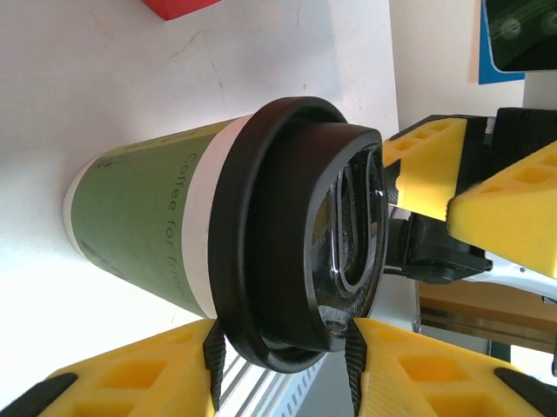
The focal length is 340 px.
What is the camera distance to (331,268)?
10.6 centimetres

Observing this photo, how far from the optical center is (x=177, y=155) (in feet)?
0.37

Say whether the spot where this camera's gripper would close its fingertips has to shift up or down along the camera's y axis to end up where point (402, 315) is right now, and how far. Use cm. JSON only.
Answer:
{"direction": "down", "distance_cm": 20.0}

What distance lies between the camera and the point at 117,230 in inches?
4.91

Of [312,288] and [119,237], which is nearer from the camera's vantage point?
[312,288]

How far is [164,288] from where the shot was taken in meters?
0.12

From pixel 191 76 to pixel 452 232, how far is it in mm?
174

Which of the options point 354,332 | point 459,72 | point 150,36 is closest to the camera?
point 354,332

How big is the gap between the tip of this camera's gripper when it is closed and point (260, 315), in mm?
8

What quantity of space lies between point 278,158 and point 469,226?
0.250ft

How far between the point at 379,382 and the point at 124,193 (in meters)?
0.10

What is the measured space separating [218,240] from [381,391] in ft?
0.17

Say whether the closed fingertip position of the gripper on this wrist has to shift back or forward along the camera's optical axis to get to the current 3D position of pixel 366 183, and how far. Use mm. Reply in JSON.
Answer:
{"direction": "forward", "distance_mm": 26}

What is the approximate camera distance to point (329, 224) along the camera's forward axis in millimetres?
103

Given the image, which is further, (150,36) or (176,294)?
(150,36)

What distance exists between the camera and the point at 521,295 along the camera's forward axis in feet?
3.17

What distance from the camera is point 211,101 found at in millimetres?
230

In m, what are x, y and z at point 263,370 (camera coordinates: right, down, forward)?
(-0.014, 0.145, 0.303)

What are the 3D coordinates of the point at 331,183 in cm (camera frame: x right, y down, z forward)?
(1.4, -0.7, 9.2)

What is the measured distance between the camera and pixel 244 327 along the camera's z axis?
9.1 centimetres

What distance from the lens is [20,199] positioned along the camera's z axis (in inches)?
5.54

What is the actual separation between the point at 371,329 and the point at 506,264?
0.35 meters

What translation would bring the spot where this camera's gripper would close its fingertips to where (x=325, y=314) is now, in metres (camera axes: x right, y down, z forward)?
(0.012, -0.003, 0.008)

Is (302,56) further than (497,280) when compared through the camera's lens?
No

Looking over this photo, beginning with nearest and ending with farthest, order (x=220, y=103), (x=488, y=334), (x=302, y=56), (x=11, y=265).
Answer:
(x=11, y=265)
(x=220, y=103)
(x=302, y=56)
(x=488, y=334)

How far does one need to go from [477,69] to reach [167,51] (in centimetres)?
56.2

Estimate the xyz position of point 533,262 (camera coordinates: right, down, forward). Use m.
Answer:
(0.087, 0.019, 0.116)
